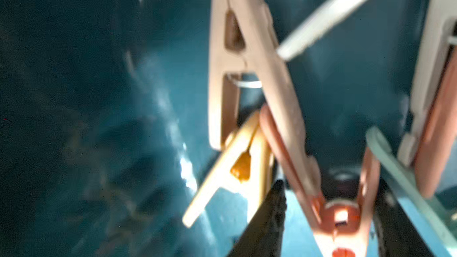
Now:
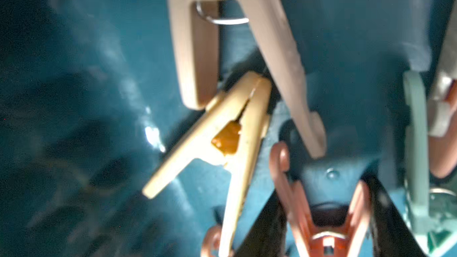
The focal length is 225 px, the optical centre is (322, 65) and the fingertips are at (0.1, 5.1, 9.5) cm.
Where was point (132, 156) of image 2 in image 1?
[170, 186]
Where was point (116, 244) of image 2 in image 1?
out of view
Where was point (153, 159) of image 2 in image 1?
[185, 189]
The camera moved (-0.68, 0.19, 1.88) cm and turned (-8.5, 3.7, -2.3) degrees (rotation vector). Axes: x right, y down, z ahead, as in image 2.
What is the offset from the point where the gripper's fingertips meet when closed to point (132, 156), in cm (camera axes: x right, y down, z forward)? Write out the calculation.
Match in image 1: (170, 186)
Lens distortion: small
Without the rotation = (170, 186) rotated by (8.5, -3.7, 2.3) degrees = (155, 144)
Shift in x = 155 - 132 = 23 px
Pixels from centre = 155 - 322 = -167 px
Depth = (focal length × move right - pixels from centre × move ahead) / shift = (225 × (-0.68) - (-167) × 1.88) / 23 = (-153 - (-313.96)) / 23 = 160.96 / 23 = 7.0 cm
Right of the camera ≈ -6.0 cm
Down from the camera ≈ 2.7 cm
Offset = (right, down, depth) - fingertips = (-6.0, 2.7, 7.0) - (0.1, 5.1, 9.5) = (-6.1, -2.4, -2.5) cm
Would closing now pinch that exact spot? no
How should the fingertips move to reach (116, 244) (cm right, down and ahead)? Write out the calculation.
Match in image 1: out of view, so can't triangulate
Depth by eye ≈ 7.5 cm
Right of the camera ≈ -6.9 cm
Down from the camera ≈ 5.6 cm
Offset = (right, down, depth) - fingertips = (-6.9, 5.6, 7.5) - (0.1, 5.1, 9.5) = (-7.0, 0.5, -2.0) cm
Would closing now pinch that exact spot? no
